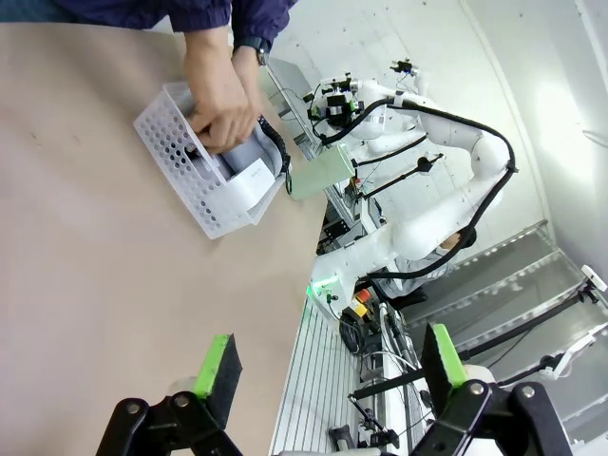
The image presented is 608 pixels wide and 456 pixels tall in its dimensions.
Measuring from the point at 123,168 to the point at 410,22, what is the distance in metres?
3.451

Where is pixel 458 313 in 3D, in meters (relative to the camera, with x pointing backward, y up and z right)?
(-3.492, -0.886, 1.713)

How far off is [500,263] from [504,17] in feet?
8.825

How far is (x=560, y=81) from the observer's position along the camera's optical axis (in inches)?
80.97

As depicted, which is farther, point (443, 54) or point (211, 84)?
point (443, 54)

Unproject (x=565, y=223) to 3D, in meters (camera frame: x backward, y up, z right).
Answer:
(-2.985, 0.102, 2.849)

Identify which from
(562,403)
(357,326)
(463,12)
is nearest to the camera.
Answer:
(357,326)

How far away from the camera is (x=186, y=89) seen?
441 millimetres

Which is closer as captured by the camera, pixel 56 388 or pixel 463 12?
pixel 56 388

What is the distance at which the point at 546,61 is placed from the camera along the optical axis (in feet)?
6.829

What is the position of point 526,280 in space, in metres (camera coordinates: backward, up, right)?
(-3.235, -0.527, 2.465)

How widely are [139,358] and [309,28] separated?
361.2cm

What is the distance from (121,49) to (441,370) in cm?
57.4

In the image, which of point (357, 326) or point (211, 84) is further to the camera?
point (357, 326)

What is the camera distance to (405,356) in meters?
1.247

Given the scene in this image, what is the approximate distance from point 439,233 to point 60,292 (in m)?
0.845

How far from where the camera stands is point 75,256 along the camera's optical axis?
0.259 m

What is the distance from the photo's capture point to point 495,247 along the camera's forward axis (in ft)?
12.329

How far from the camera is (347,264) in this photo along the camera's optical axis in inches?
39.83

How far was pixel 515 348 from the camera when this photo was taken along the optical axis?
259.9 cm

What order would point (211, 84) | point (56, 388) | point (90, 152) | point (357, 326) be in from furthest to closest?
point (357, 326)
point (211, 84)
point (90, 152)
point (56, 388)

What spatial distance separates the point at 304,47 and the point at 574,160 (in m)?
2.874

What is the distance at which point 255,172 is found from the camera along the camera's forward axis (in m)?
0.506
